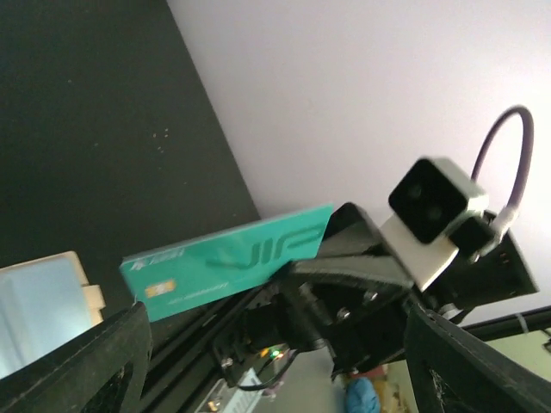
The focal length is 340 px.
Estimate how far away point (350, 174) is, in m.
0.745
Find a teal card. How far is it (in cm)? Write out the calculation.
Position in the image: (229, 258)
Opposite edges: (132, 291), (321, 239)
Span in pixels = √((321 - 132)² + (291 - 239)²) = 196 px
Actual span ≈ 8.3 cm
Distance = focal length × actual span / span in pixels = 340 × 8.3 / 196 = 14.4 cm
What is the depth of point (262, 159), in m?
0.803
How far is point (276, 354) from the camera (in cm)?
57.6
